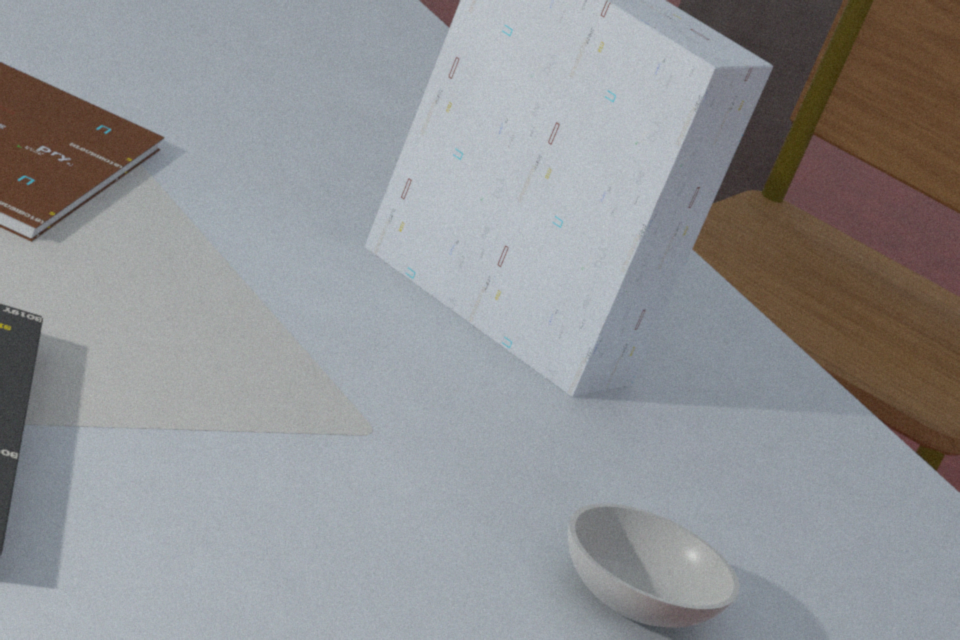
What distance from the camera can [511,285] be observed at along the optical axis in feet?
4.957

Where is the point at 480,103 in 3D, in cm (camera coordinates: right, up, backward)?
(0.0, 12.4, -151.2)

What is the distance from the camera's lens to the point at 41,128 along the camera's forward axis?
5.024 ft

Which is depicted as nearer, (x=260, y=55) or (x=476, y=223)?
(x=476, y=223)

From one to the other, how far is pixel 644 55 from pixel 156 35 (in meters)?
0.456

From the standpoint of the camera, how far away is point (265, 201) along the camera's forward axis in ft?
5.197

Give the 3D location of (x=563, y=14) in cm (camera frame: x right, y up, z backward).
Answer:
(4.7, 17.1, -147.1)

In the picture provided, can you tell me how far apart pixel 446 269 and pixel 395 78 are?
369 millimetres

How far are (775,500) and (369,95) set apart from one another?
499mm

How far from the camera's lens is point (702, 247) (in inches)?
115.07

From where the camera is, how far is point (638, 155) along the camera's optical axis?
1449 mm

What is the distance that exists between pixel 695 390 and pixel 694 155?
180 mm

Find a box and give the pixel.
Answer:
(566, 175)

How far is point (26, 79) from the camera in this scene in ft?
5.217

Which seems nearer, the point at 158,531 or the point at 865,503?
the point at 158,531

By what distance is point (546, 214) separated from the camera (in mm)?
1491

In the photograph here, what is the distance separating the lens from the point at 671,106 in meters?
1.432

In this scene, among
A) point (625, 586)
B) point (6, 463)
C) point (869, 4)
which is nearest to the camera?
point (6, 463)
